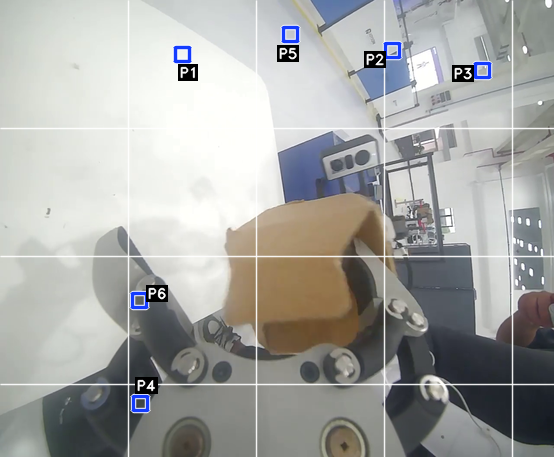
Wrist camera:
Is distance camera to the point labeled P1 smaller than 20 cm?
Nope.

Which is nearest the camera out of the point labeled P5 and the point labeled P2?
The point labeled P5.

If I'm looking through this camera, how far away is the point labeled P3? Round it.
374 cm.

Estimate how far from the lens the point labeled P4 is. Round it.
6 cm.

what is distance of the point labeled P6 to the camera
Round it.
7 cm.

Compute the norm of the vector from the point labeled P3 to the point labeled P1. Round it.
638 cm.

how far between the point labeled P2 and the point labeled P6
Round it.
515 cm.

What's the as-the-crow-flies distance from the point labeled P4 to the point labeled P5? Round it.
329 cm.

